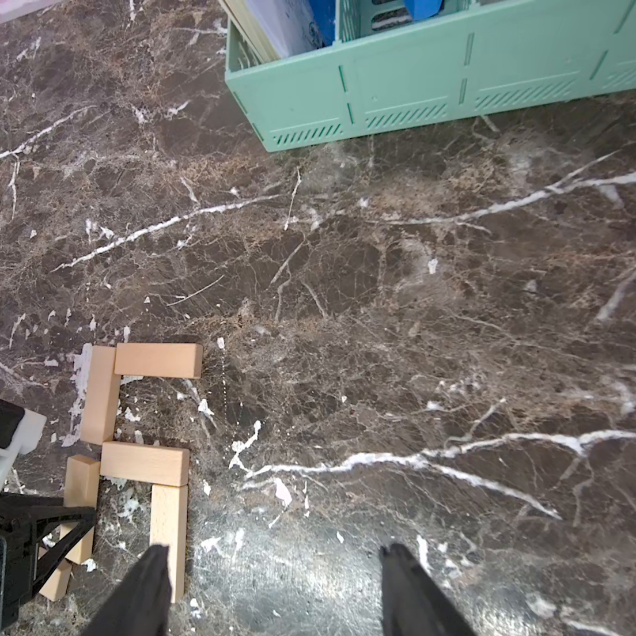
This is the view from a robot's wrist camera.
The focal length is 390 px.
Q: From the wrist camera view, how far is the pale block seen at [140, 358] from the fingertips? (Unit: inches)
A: ~12.2 in.
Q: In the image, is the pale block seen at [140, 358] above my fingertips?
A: Yes.
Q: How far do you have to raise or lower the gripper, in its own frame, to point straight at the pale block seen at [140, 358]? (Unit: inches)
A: Down: 3.5 in.
